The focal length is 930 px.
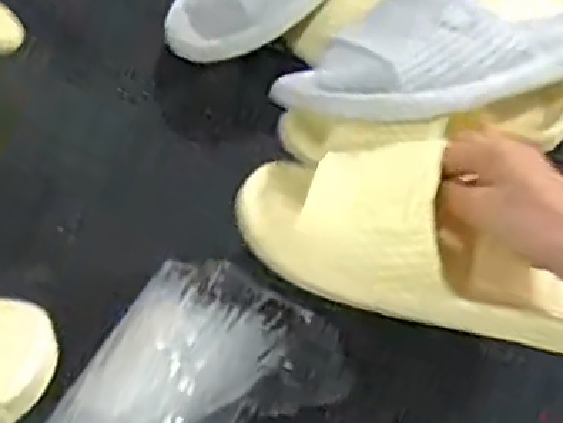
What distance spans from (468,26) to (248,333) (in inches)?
9.57

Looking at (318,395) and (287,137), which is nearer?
(318,395)

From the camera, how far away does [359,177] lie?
54.9 centimetres

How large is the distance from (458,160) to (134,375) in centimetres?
22.8

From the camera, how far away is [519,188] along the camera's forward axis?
1.660 feet

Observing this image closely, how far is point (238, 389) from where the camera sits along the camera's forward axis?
55.2cm

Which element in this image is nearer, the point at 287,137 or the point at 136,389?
the point at 136,389

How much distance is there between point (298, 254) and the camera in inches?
20.88

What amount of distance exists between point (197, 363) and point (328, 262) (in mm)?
102

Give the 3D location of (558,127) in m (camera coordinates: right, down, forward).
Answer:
(0.207, -0.063, 0.680)

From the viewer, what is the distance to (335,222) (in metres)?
0.52

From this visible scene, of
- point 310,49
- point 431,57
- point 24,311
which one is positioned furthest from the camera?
point 310,49

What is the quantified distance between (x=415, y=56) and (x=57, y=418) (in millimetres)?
306

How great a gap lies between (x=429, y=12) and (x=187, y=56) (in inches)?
7.91

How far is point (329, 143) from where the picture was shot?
0.61 m

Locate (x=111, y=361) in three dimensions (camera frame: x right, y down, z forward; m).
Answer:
(-0.100, 0.089, 0.565)

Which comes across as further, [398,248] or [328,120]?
[328,120]

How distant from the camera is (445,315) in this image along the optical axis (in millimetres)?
521

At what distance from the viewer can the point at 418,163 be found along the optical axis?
1.824 ft

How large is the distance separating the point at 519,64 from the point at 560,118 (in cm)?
9.8

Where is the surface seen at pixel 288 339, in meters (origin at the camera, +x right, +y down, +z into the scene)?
(0.005, 0.077, 0.564)

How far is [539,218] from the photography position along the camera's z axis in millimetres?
490

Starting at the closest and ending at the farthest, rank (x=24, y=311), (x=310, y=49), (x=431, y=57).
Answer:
1. (x=24, y=311)
2. (x=431, y=57)
3. (x=310, y=49)
